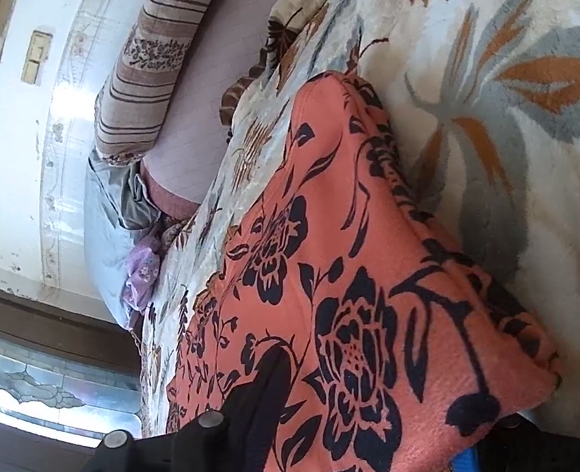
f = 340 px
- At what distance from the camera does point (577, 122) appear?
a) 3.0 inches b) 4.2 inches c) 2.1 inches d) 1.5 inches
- a
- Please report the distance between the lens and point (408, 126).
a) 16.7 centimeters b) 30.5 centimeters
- a
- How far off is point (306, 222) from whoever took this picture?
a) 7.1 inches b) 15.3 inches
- a
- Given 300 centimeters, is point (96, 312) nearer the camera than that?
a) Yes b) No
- a
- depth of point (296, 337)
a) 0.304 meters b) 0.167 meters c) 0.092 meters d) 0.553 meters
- b
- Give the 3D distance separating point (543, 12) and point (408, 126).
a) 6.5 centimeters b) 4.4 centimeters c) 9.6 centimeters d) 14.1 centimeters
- c
